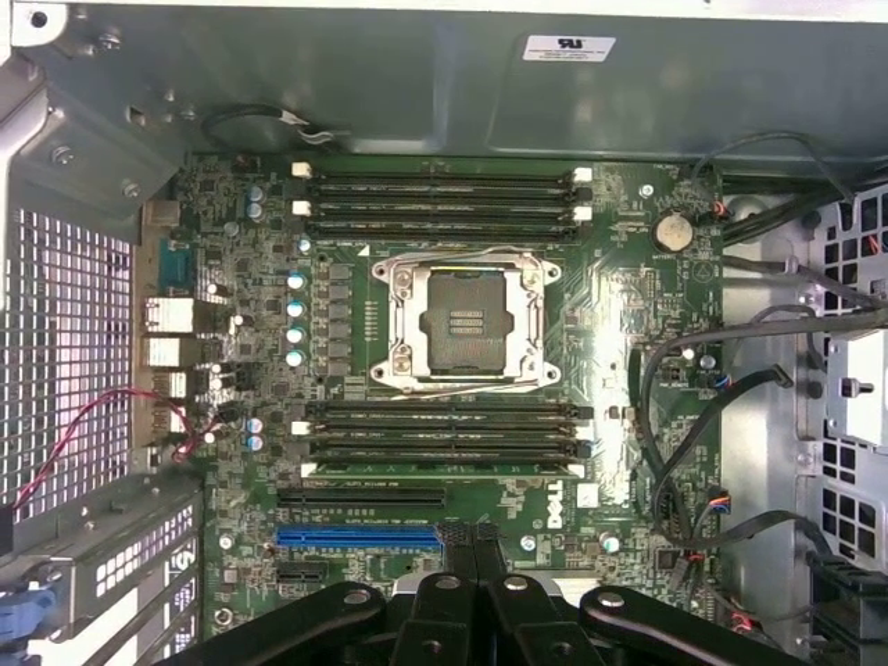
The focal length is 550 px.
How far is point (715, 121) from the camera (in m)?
0.252
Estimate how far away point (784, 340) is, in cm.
31.8
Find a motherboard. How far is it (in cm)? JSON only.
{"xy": [408, 340], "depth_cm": 29.9}
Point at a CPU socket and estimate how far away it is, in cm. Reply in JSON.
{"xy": [466, 315], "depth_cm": 30.1}
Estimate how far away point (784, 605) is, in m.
0.310
